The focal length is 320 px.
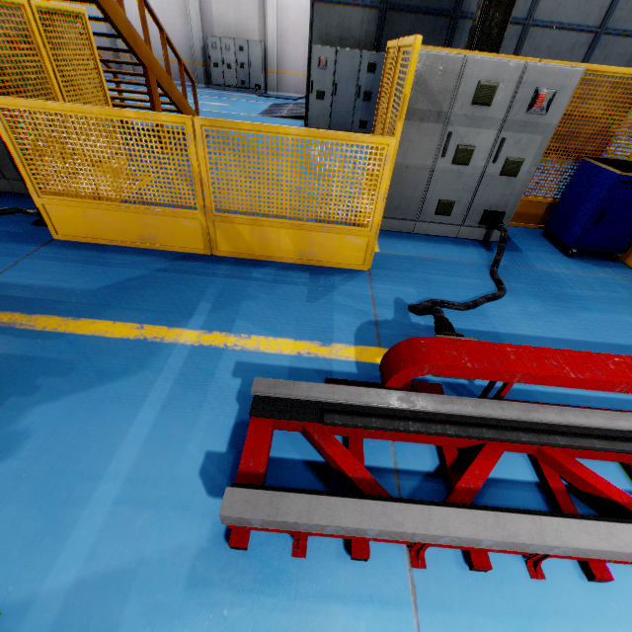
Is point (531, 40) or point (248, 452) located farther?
point (531, 40)

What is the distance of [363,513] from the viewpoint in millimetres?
1540

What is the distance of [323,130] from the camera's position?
10.1ft

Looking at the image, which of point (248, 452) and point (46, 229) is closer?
point (248, 452)

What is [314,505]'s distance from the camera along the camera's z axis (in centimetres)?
155

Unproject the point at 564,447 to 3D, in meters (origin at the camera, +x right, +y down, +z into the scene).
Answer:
(1.60, 0.85, 2.03)

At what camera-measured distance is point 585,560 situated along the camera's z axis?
1730 mm

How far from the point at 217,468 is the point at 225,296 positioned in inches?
72.1

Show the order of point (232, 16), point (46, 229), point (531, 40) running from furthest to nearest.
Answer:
point (232, 16)
point (531, 40)
point (46, 229)

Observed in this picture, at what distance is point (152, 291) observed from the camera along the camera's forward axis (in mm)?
3338

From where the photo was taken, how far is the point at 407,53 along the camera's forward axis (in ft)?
11.9

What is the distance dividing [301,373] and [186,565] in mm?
1415

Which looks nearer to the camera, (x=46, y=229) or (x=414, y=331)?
(x=414, y=331)

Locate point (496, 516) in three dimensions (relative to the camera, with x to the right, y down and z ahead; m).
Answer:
(0.90, 1.00, 1.58)

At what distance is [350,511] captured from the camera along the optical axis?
60.7 inches

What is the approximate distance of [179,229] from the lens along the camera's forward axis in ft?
12.6

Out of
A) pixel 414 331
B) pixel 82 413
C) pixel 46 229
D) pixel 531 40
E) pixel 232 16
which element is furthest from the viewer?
pixel 232 16

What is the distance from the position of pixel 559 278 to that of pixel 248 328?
4182 mm

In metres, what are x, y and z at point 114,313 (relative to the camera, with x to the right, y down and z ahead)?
(-1.94, -0.02, 3.03)

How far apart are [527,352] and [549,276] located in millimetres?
2818

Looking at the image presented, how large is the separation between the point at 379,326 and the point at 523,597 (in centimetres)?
212

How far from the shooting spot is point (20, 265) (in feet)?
11.5

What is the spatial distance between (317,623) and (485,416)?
1.46m
